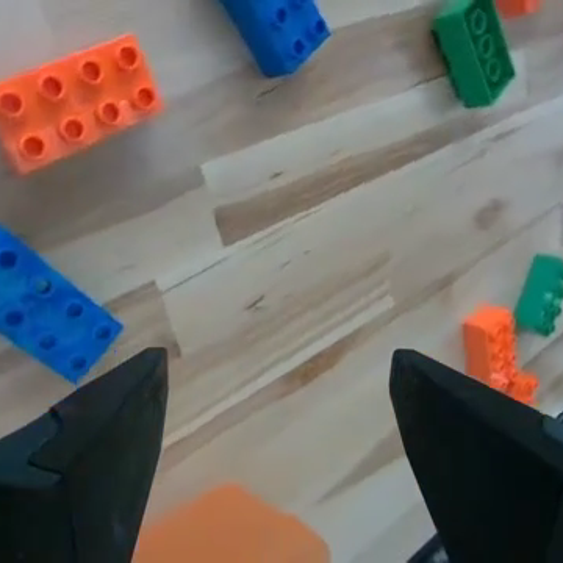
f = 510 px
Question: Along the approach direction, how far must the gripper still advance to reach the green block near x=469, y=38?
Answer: I'd say 0.242 metres.

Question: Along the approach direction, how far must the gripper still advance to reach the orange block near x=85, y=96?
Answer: I'd say 0.110 metres.

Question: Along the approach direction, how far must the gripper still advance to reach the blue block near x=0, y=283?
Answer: I'd say 0.082 metres.

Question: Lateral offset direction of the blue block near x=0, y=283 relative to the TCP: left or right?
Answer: I'd say left.

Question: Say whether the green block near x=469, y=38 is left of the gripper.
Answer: No

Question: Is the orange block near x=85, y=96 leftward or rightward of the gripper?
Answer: I'd say left.

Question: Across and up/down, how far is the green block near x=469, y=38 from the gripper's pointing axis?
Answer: To center the green block near x=469, y=38 on the tool axis, the gripper moves 0.127 metres right and 0.093 metres up.

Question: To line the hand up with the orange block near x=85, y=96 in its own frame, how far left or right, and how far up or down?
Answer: Move the gripper 0.071 metres left and 0.058 metres up.

